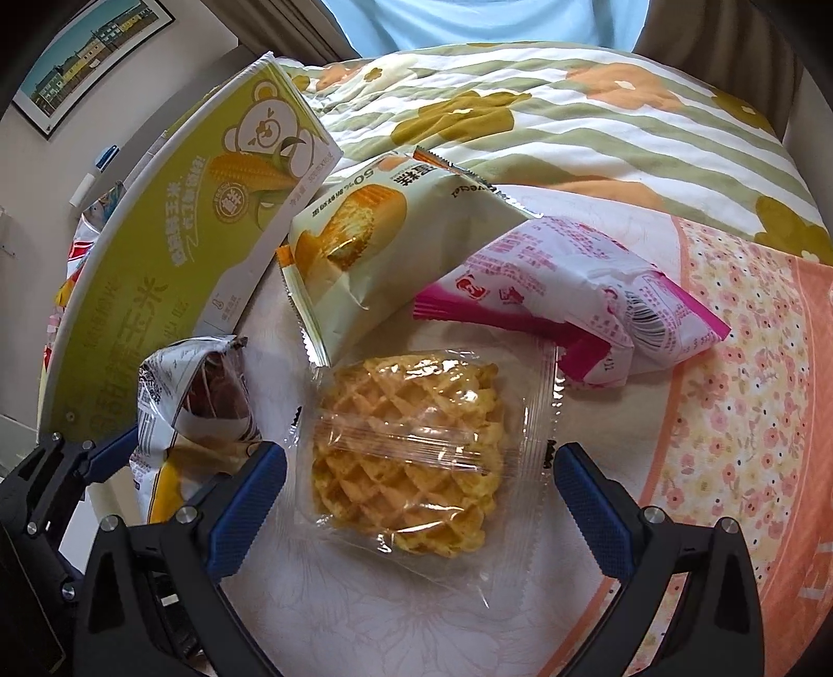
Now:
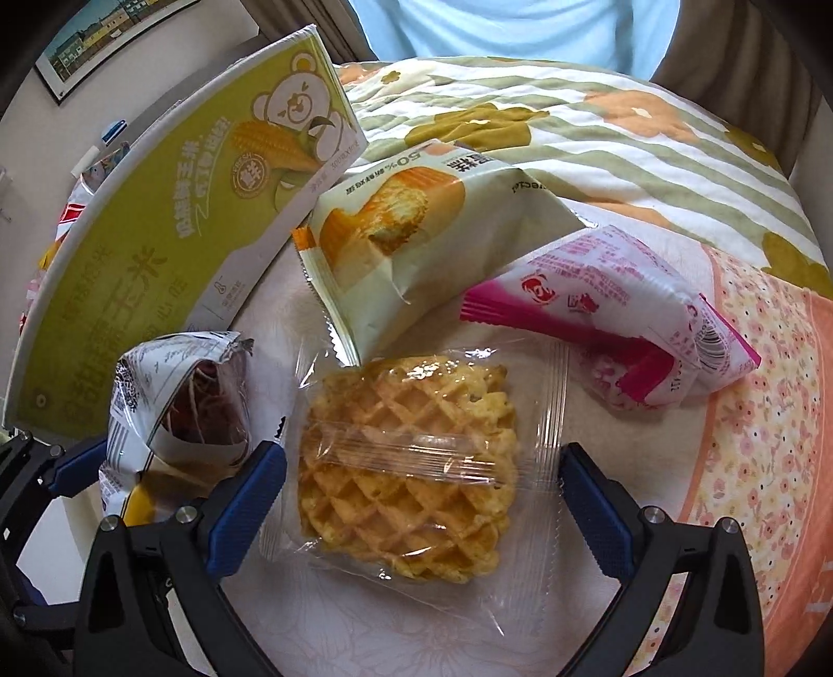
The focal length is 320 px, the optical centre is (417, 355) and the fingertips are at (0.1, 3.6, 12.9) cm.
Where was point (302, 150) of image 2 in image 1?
[277, 170]
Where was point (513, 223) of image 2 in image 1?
[461, 224]
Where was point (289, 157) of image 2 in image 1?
[266, 179]
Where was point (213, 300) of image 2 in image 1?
[212, 315]
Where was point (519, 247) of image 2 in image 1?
[470, 245]
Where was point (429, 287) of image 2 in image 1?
[388, 291]
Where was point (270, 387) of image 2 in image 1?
[270, 387]
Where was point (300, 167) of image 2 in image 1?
[277, 187]
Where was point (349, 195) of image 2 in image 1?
[314, 217]
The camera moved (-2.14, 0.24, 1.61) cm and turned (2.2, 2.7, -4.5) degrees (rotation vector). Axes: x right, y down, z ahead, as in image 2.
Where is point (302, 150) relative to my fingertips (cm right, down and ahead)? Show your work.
Match in image 1: (277, 170)
Lens distortion: too large to triangulate
Depth ≈ 16.2 cm
Right of the camera ≈ -7.3 cm
Down from the camera ≈ -13.0 cm
From the fingertips = (right, down, depth) - fingertips = (-7.3, -13.0, 16.2) - (0.1, 3.6, 12.9) = (-7.4, -16.6, 3.3) cm
Between the fingers? no
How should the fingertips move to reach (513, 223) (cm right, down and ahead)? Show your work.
Match in image 1: (461, 224)
Lens distortion: too large to triangulate
Depth ≈ 10.9 cm
Right of the camera ≈ 3.6 cm
Down from the camera ≈ -4.9 cm
From the fingertips = (right, down, depth) - fingertips = (3.6, -4.9, 10.9) - (0.1, 3.6, 12.9) = (3.5, -8.5, -2.0) cm
Between the fingers? no
